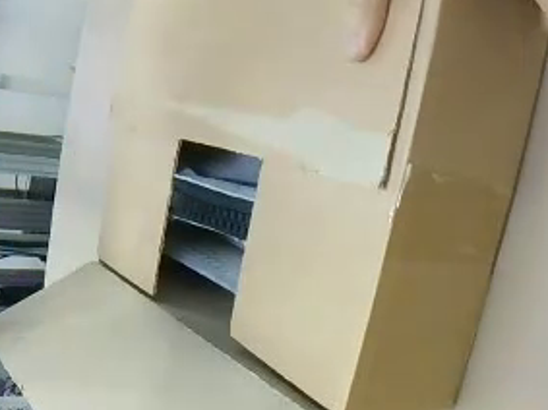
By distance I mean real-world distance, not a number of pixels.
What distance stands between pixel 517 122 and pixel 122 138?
0.34m

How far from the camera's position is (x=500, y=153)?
1.237 ft

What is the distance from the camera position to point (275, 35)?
1.394 feet

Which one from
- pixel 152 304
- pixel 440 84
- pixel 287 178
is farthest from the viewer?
pixel 152 304

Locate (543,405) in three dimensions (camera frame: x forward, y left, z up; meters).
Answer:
(0.361, -0.151, -0.108)

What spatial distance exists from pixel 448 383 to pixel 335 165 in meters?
0.15

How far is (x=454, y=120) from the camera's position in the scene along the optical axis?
0.35 metres

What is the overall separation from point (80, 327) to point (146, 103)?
0.615ft

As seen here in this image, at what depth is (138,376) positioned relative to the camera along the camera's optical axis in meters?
0.43

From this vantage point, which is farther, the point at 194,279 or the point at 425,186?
the point at 194,279

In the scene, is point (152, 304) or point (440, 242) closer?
point (440, 242)

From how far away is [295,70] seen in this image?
1.331 feet

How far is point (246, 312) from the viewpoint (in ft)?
1.42

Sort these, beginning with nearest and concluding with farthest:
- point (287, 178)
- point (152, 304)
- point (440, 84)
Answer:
1. point (440, 84)
2. point (287, 178)
3. point (152, 304)

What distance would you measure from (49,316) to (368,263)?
299mm

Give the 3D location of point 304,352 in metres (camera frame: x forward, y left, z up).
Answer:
(0.383, -0.017, -0.082)

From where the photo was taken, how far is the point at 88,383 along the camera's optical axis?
17.20 inches

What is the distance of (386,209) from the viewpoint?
13.39 inches

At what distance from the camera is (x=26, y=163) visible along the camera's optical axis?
2.28 metres

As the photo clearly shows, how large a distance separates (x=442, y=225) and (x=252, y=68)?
0.531 feet

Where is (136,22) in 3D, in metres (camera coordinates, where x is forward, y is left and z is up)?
(0.595, 0.118, 0.162)

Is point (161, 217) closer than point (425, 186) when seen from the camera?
No

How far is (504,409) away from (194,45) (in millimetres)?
329
